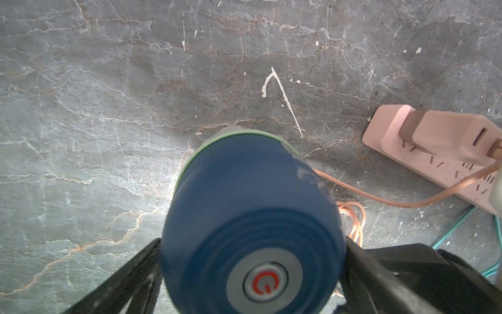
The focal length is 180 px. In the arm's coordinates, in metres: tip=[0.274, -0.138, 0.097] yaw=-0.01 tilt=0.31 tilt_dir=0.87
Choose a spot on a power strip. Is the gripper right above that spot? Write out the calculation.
Power strip: pixel (445, 171)
Going straight down, the gripper lands at: (250, 249)
Offset right in the picture ~ 0.221 m
Offset up in the picture ~ 0.007 m
Picture right, in the arm's axes = (cos(yaw), sin(yaw)) = (cos(-0.01), sin(-0.01)) = (1.000, -0.010)
Picture up, in the arm's axes = (-sin(yaw), cos(yaw)) = (0.010, 1.000)
Move = offset right * picture right + offset up * picture up = 0.221 * (1.000, -0.010) + 0.007 * (0.010, 1.000) = (0.221, 0.005) m
Goal = tip + move = (0.274, -0.138) + (0.221, 0.005) = (0.495, -0.133) m
Distance to move = sqrt(0.221**2 + 0.005**2) = 0.221 m
Lined up (within 0.02 m)? 0.221 >= 0.02, so no
